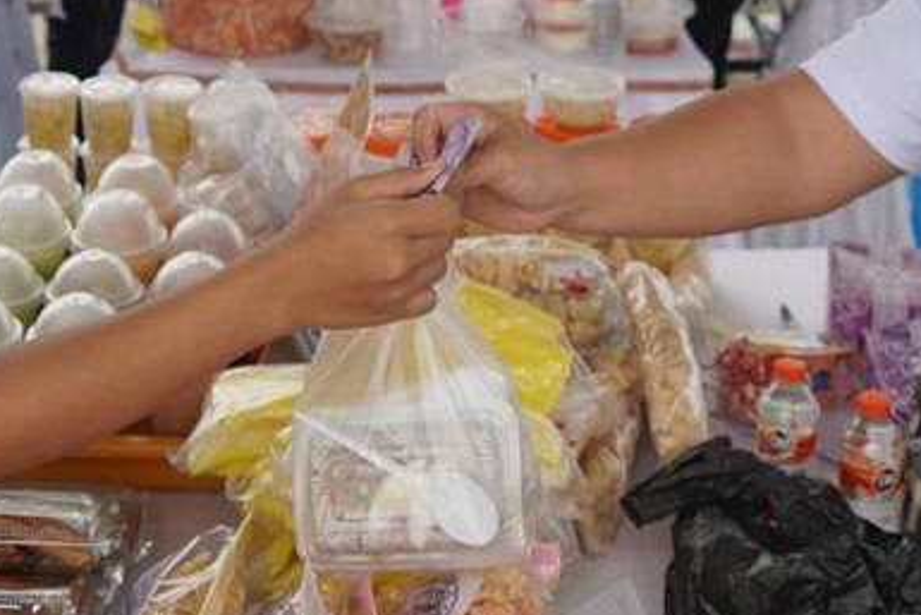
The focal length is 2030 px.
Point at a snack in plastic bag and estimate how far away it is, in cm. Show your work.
Pixel: (410, 451)
Edge pixels: (400, 565), (450, 278)
Apparent span = sqrt((450 - 400)**2 + (565 - 278)**2) = 291 px
Actual span ~ 19.5 cm
Depth = focal length * actual span / apparent span = 2030 * 19.5 / 291 = 136.0 cm
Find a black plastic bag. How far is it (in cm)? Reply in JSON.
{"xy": [778, 575], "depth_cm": 134.3}
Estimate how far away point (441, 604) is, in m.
1.319
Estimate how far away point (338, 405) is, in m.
1.362
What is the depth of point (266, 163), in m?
1.857
